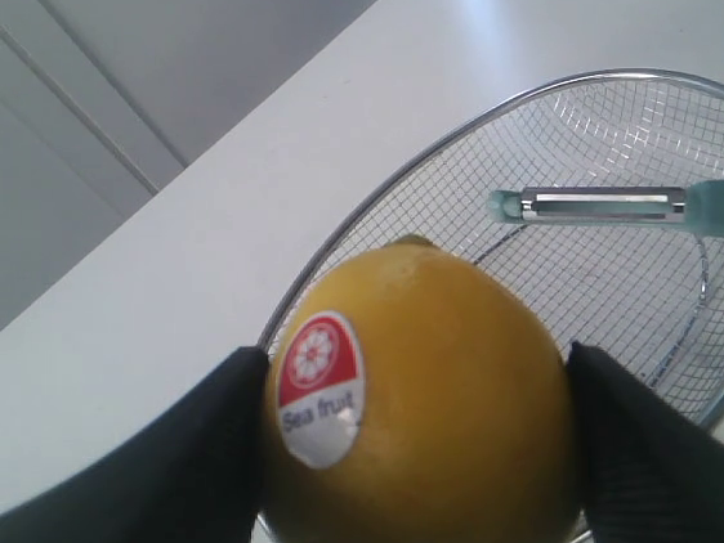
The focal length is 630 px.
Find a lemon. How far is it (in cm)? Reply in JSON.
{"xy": [442, 453], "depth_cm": 8.8}
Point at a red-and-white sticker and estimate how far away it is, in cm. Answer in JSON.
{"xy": [318, 386], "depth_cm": 9.4}
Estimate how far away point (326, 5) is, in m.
1.035
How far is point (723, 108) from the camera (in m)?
0.332
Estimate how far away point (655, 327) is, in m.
0.329
